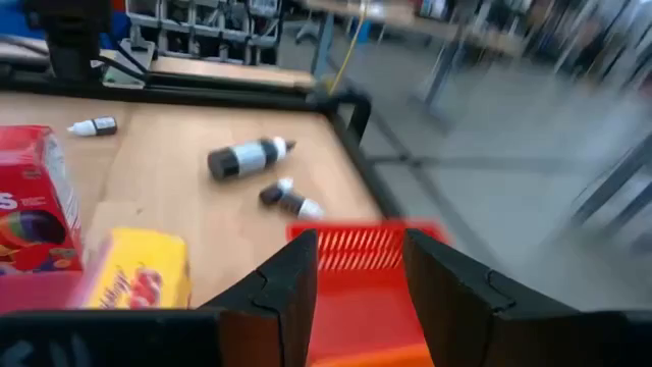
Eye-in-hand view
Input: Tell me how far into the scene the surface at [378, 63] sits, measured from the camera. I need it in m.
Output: ~3.740 metres
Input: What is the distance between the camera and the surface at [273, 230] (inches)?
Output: ~13.4 inches
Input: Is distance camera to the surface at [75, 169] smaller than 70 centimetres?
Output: yes
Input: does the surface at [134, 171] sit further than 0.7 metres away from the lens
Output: no
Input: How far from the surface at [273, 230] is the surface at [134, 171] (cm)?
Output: ~16.8 centimetres
